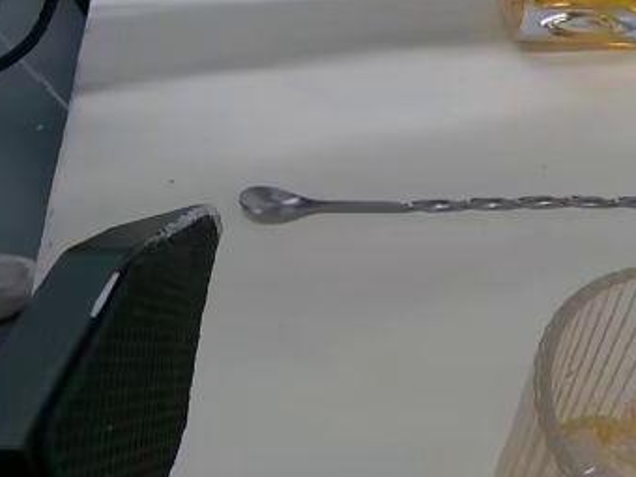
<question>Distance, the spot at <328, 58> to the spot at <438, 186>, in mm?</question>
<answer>about 99 mm</answer>
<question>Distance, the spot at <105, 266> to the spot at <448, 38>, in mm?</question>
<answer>about 329 mm</answer>
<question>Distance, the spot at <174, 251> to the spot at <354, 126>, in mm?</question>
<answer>about 247 mm</answer>
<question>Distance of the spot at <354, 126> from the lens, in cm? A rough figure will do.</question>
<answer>about 33 cm</answer>
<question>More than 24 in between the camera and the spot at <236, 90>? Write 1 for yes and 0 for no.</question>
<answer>0</answer>
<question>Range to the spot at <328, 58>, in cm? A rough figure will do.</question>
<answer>about 36 cm</answer>
